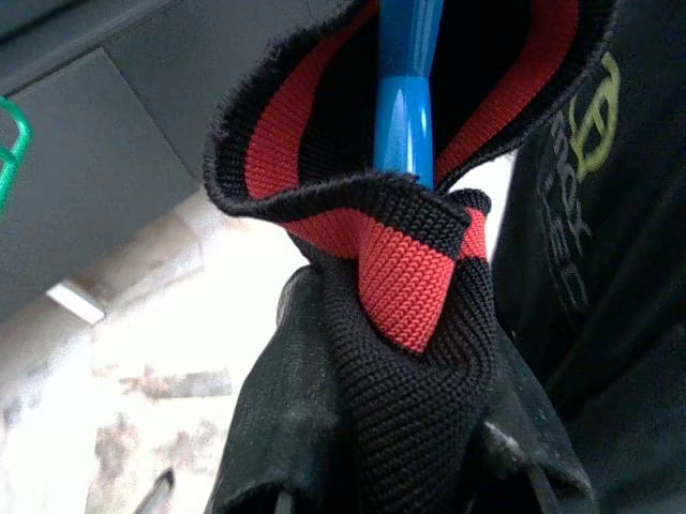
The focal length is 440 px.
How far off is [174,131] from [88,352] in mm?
556

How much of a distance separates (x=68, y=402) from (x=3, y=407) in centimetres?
16.1

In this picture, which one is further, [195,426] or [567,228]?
[195,426]

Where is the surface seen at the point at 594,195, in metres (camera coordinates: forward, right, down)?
(0.238, 0.137, -0.035)

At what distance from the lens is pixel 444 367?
5.6cm

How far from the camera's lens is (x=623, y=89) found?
0.216 m

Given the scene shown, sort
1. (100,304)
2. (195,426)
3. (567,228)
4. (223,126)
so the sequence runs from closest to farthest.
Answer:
(223,126) → (567,228) → (195,426) → (100,304)

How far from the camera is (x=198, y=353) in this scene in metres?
0.911

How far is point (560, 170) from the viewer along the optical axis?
0.911 ft

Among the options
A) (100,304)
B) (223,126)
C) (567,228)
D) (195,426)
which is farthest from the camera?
(100,304)

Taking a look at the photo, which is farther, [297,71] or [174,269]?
[174,269]

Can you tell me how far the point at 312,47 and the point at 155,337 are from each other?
1.003 meters

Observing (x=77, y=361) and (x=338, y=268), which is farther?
(x=77, y=361)

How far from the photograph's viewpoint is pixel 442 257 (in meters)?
0.056

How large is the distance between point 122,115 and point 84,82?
7.1 centimetres

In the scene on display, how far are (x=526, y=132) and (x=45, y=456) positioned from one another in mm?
1092

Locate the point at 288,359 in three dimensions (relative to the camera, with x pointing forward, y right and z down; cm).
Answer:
(6.0, -0.8, 1.4)

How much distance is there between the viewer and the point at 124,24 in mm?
627

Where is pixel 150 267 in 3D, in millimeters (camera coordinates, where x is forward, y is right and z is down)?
(1077, -487, 21)

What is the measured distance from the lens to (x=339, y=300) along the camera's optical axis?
0.208ft

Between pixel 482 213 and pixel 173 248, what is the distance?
1.125m

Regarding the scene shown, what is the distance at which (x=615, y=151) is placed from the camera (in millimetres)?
220

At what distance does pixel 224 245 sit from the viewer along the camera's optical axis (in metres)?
1.063
